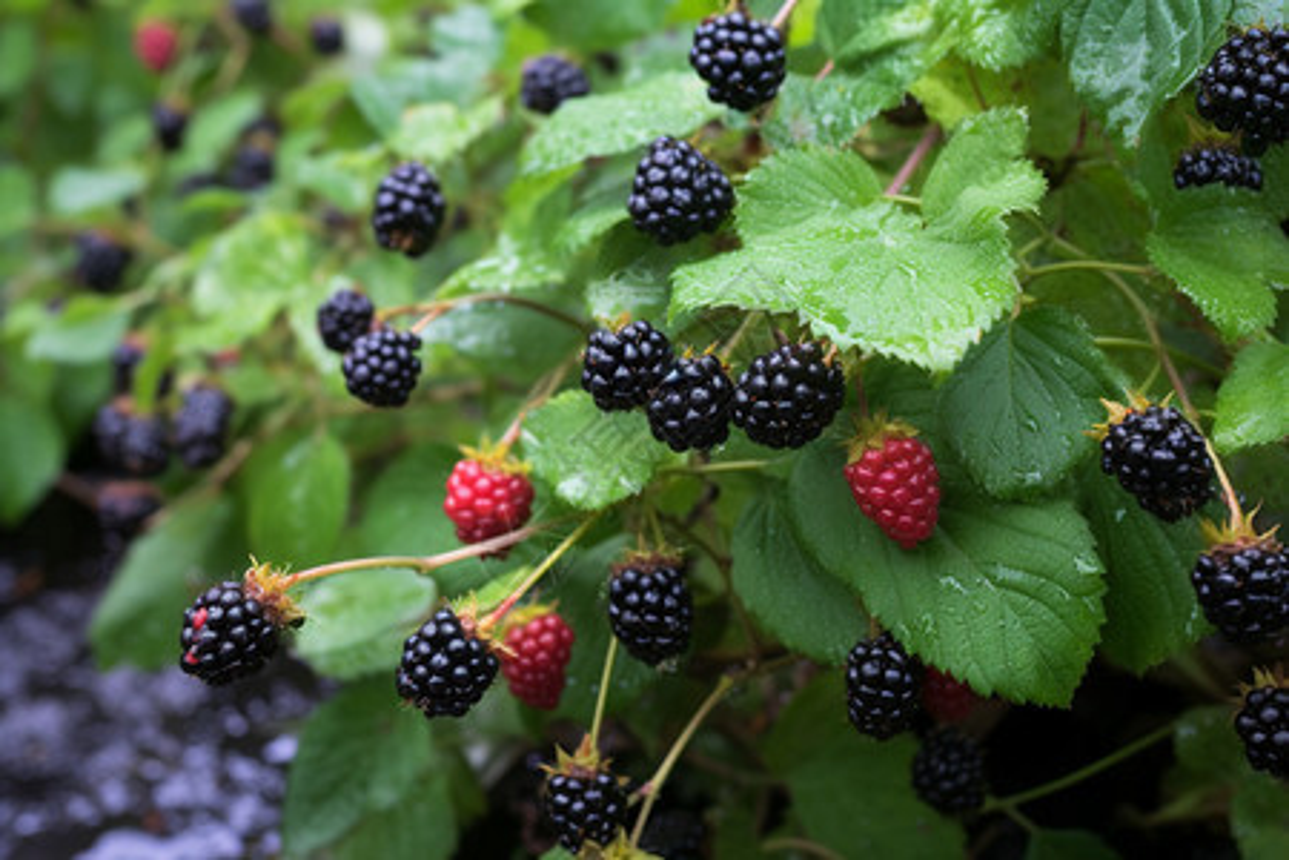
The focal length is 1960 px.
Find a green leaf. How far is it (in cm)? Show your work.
Location: (966, 583)
Opposite edges: (789, 497), (1095, 640)
Size in the image = √((1095 − 789)² + (640 − 497)²) = 338 px
True size ≈ 6.9 cm
Distance from the camera = focal length × true size ÷ size in the image = 1960 × 6.9 ÷ 338 = 40.0 cm
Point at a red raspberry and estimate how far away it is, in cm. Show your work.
Location: (898, 485)
Opposite edges: (877, 437), (918, 543)
Size in the image = √((918 − 877)² + (543 − 437)²) = 114 px
True size ≈ 2.3 cm
Distance from the camera = focal length × true size ÷ size in the image = 1960 × 2.3 ÷ 114 = 39.5 cm
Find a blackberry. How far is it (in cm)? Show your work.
Location: (1158, 460)
Opposite edges: (1112, 408), (1201, 505)
Size in the image = √((1201 − 1112)² + (505 − 408)²) = 132 px
True size ≈ 2.5 cm
Distance from the camera = focal length × true size ÷ size in the image = 1960 × 2.5 ÷ 132 = 37.1 cm
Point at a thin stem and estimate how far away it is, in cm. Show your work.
Location: (1084, 772)
Opposite edges: (986, 809), (1175, 726)
Size in the image = √((1175 − 986)² + (809 − 726)²) = 206 px
True size ≈ 5.1 cm
Distance from the camera = focal length × true size ÷ size in the image = 1960 × 5.1 ÷ 206 = 48.5 cm
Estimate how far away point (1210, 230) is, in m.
0.420
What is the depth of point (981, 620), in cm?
40.1
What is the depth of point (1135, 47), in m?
0.408
